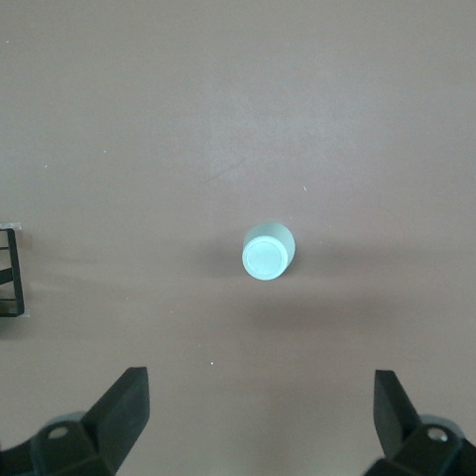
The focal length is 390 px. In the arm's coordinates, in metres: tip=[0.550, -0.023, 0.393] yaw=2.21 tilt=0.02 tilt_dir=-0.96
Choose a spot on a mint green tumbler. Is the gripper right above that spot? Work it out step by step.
Mint green tumbler: at (270, 242)
Going straight down, the gripper lands at: (285, 258)
Offset right in the picture ≈ -0.017 m
Offset up in the picture ≈ 0.020 m
Picture right, in the arm's axes = (cos(yaw), sin(yaw)) = (cos(2.21), sin(2.21)) = (-0.597, 0.803)
Picture up, in the arm's axes = (-sin(yaw), cos(yaw)) = (-0.803, -0.597)
Move = offset right × picture right + offset up × picture up = -0.017 × (-0.597, 0.803) + 0.020 × (-0.803, -0.597) = (-0.006, -0.026) m
Target = tip + move = (0.550, -0.023) + (-0.006, -0.026) = (0.544, -0.049) m
Distance to move = √((-0.006)² + (-0.026)²) = 0.027 m
Lined up (within 0.02 m)? 0.027 ≥ 0.02, so no
